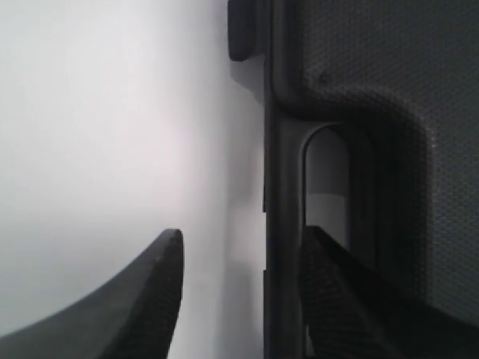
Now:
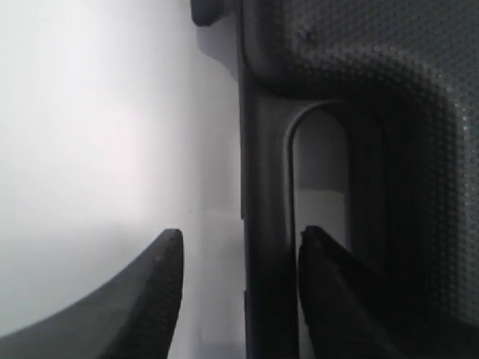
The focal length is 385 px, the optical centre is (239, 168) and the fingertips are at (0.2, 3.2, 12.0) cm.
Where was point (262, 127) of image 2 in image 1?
[282, 141]
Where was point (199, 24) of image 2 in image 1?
[234, 60]
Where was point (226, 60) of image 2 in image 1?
[254, 89]
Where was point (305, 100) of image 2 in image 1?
[316, 122]
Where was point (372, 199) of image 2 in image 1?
[367, 200]
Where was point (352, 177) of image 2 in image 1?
[353, 184]
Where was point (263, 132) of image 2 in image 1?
[283, 144]
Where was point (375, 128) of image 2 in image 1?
[371, 145]
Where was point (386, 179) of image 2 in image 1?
[378, 185]
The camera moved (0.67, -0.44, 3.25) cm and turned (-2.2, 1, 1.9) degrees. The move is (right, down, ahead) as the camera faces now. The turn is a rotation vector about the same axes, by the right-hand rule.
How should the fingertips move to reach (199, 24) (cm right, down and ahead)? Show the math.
Same point in image 1: (234, 60)
Lens distortion: small
Corrected for the turn = (234, 60) rotated by (2.2, -1, -1.9) degrees = (223, 44)
Parallax in x = 223 - 199 = 24 px
Pixels from centre = 223 - 239 = -16 px
Depth = (focal length * move right - pixels from centre * move ahead) / parallax = (385 * 0.67 - (-16) * 3.25) / 24 = (257.95 - (-52)) / 24 = 309.95 / 24 = 12.9 cm
Right of the camera = (x - centre x) * depth / focal length = (199 - 239) * 12.9 / 385 = -1.3 cm
Down from the camera = (y - centre y) * depth / focal length = (24 - 168) * 12.9 / 385 = -4.8 cm
From the fingertips = (right, down, depth) - fingertips = (-1.3, -4.8, 12.9) - (0.2, 3.2, 12.0) = (-1.5, -8.0, 0.9) cm
Between the fingers? no
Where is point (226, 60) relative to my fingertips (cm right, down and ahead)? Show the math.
Same point in image 1: (254, 89)
Lens distortion: small
Corrected for the turn = (254, 89) rotated by (2.2, -1, -1.9) degrees = (244, 73)
Parallax in x = 244 - 226 = 18 px
Pixels from centre = 244 - 239 = 5 px
Depth = (focal length * move right - pixels from centre * move ahead) / parallax = (385 * 0.67 - 5 * 3.25) / 18 = (257.95 - 16.25) / 18 = 241.7 / 18 = 13.4 cm
Right of the camera = (x - centre x) * depth / focal length = (226 - 239) * 13.4 / 385 = -0.5 cm
Down from the camera = (y - centre y) * depth / focal length = (60 - 168) * 13.4 / 385 = -3.8 cm
From the fingertips = (right, down, depth) - fingertips = (-0.5, -3.8, 13.4) - (0.2, 3.2, 12.0) = (-0.7, -7.0, 1.4) cm
Between the fingers? no
